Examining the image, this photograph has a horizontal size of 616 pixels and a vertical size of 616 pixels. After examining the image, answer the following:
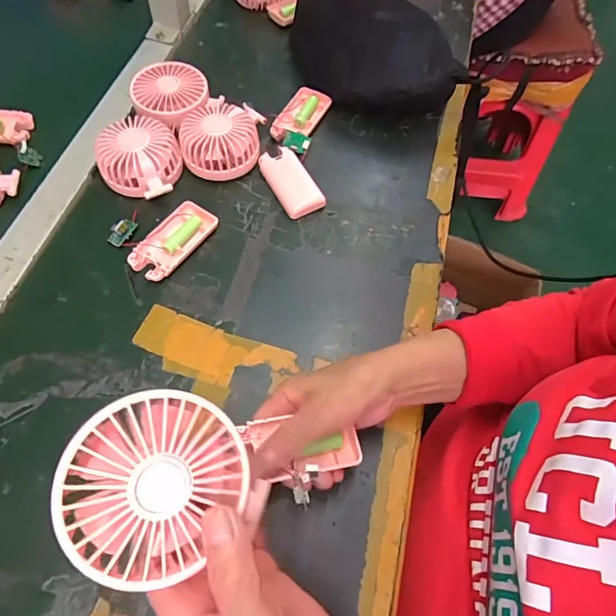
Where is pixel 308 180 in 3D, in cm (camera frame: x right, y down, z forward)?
(0.1, -14.3, 50.2)

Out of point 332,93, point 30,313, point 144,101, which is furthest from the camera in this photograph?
point 332,93

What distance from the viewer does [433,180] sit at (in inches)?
20.81

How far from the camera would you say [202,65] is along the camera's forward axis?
0.60 m

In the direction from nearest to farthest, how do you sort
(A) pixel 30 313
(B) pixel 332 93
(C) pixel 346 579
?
(C) pixel 346 579, (A) pixel 30 313, (B) pixel 332 93

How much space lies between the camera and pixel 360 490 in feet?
1.19

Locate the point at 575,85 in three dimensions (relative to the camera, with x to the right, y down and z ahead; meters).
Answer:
(0.615, -0.511, 1.031)

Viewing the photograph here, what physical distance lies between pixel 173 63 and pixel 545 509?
0.57m

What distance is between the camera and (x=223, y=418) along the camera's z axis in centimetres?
23.4

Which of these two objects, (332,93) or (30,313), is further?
(332,93)

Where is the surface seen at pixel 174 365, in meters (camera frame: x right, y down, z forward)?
(-0.121, 0.053, 0.408)

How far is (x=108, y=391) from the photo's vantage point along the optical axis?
0.39m

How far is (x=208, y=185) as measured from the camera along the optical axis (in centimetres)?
50.5

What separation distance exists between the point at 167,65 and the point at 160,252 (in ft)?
0.79

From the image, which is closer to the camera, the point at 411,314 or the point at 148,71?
the point at 411,314

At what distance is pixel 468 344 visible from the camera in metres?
0.36

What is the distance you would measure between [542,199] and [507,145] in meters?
0.22

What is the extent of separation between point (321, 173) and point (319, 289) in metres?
0.15

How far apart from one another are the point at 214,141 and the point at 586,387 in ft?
1.35

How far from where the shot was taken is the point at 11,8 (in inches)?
25.73

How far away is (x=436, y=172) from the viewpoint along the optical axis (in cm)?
53.4

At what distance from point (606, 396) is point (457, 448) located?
0.16 metres

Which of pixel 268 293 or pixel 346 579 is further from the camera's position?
pixel 268 293
